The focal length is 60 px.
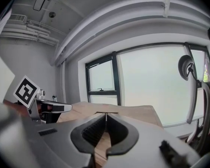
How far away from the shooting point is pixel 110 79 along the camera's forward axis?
1.31 metres

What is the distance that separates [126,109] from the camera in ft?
2.10

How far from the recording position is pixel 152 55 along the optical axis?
82.9cm

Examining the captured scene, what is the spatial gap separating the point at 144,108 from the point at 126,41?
108.5 cm

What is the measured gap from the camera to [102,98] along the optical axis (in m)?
1.43

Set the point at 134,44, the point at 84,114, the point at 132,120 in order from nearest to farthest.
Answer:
the point at 132,120, the point at 84,114, the point at 134,44

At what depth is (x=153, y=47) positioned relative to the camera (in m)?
0.80

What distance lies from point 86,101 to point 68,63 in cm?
151.6

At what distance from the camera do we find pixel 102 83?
1.44 meters

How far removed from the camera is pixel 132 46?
95.2 cm

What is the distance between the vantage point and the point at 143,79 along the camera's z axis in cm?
95.1

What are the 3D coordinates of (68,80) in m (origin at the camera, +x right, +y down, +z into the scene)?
(-1.318, -0.138, 1.799)

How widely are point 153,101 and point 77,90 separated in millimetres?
1784

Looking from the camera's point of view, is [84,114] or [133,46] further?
[133,46]

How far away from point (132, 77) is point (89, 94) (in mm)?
1230

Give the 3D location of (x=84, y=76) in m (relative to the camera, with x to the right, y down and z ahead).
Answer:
(-0.591, -0.207, 1.581)
